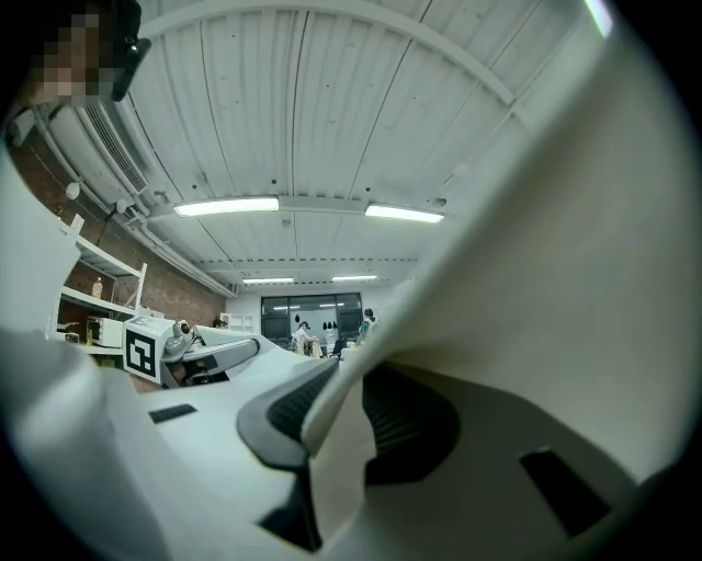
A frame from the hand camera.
How far back from the lens is point (247,266)? (Unit: meters) Roughly is fine. Digits only.
Answer:
3.4
What's the z-distance of point (361,220) from the camera? (Unit: meters) Roughly is fine. Digits only.
Answer:
2.6
What's the camera's distance to point (296,144)? (Unit: meters) Roughly is fine. Digits only.
Answer:
1.3
